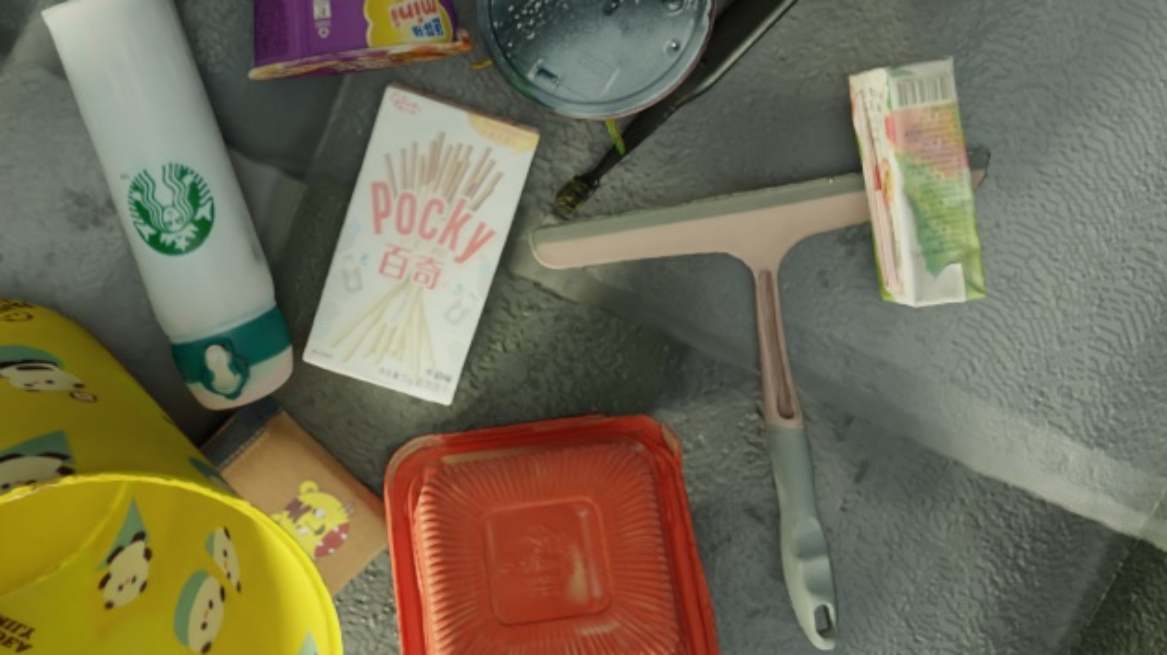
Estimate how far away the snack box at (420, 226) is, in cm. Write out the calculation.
Edge pixels: (463, 107), (375, 385)
Real span ≈ 15.5 cm
Apparent span = sqrt((463 - 375)^2 + (385 - 107)^2) = 292 px
Focal length ≈ 1700 px
Distance from the camera = focal length * real span / apparent span = 1700 * 15.5 / 292 = 90.2 cm
